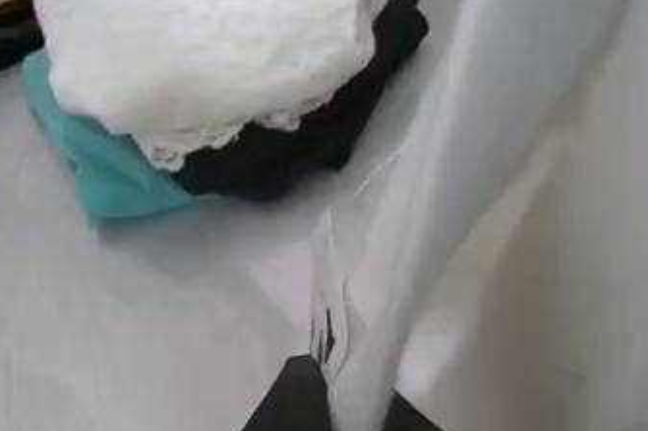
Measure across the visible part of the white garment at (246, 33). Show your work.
True span ~ 23.5 cm
Opposite edges: (43, 33), (370, 33)
Span in pixels = 370 - 43 = 327 px
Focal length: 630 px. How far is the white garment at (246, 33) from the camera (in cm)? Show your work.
Distance = focal length * true span / span in pixels = 630 * 23.5 / 327 = 45.3 cm
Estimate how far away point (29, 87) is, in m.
0.528
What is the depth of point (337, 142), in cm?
47.2
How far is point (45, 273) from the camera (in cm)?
47.4
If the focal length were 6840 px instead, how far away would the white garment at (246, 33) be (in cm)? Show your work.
Distance = focal length * true span / span in pixels = 6840 * 23.5 / 327 = 491.6 cm
